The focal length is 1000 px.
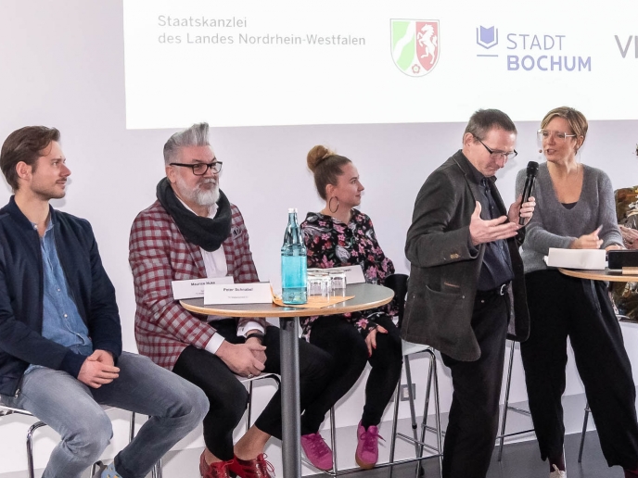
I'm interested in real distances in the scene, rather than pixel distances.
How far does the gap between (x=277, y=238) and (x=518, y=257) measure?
4.69ft

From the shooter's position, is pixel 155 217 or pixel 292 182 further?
pixel 292 182

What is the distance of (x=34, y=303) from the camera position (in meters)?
2.98

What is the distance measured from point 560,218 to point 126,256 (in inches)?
70.8

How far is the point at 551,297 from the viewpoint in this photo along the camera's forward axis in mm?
3498

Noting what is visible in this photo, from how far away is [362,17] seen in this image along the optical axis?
4.39 meters

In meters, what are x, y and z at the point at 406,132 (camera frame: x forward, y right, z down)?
(4.57, 0.40, -0.49)

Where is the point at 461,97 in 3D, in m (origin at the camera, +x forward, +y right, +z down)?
(4.61, 0.66, -0.65)

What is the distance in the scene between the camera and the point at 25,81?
3.96 m

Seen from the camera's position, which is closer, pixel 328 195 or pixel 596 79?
pixel 328 195

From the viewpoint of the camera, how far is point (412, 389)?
4092 mm

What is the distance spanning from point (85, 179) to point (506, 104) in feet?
6.41

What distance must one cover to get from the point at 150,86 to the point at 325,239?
966 millimetres

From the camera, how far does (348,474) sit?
387 centimetres

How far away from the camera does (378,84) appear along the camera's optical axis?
4.45 meters

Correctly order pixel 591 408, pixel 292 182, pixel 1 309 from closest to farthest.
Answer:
1. pixel 1 309
2. pixel 591 408
3. pixel 292 182

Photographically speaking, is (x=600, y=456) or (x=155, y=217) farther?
(x=600, y=456)

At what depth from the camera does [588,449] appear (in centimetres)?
414

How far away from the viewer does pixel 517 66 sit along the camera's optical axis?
4.68 m

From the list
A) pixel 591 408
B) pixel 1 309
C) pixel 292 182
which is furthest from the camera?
pixel 292 182

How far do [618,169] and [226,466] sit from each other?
2.66 metres

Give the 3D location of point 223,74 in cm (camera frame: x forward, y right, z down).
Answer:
(417, -39, -68)

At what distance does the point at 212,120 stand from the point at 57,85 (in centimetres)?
63
